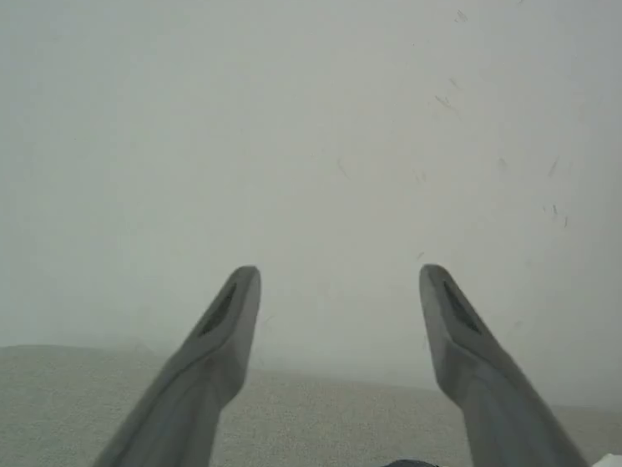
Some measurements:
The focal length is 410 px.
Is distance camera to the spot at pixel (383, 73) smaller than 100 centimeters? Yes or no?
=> yes
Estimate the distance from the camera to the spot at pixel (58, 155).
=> 54.6 centimeters
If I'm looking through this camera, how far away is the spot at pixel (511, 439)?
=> 6.0 centimeters
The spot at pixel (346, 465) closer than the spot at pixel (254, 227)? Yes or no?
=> yes
